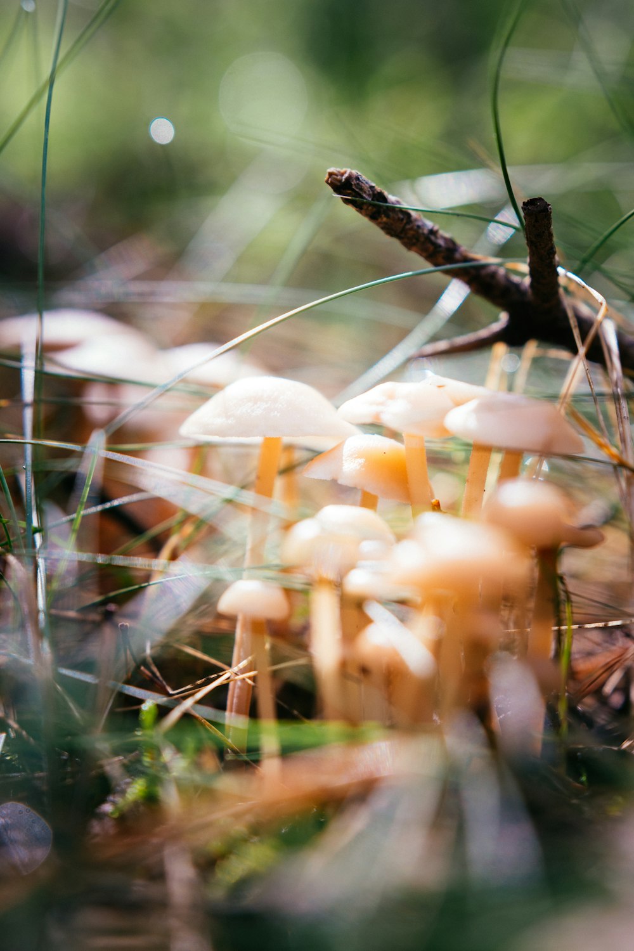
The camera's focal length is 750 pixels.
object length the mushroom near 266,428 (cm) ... 5.8
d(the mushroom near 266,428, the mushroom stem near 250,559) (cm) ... 2.9
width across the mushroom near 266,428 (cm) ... 2.9
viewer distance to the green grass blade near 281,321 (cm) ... 12.8
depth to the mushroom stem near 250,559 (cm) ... 14.1
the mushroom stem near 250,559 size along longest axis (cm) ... 5.8
